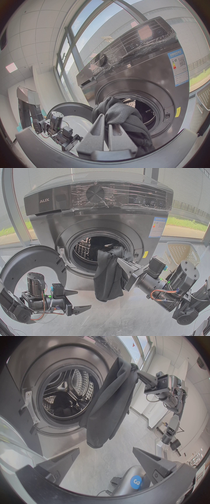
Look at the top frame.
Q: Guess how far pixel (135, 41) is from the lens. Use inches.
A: 5.4 in
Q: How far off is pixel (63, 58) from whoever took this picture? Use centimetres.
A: 185.8 cm
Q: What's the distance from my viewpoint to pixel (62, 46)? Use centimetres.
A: 176.3 cm
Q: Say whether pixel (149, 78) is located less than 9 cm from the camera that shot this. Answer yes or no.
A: no
